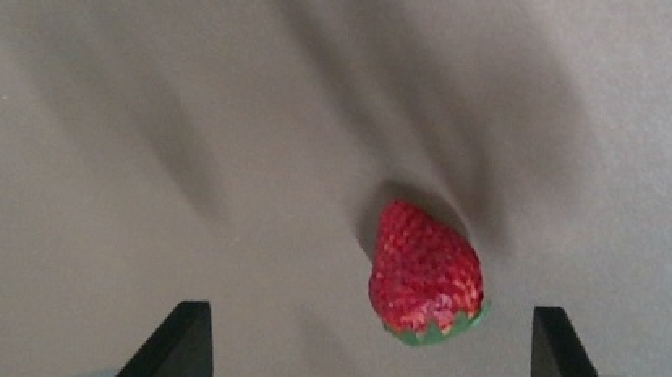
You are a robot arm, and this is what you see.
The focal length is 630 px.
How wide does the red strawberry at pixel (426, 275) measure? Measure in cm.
2.9cm
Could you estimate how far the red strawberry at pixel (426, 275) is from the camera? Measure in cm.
16.2cm
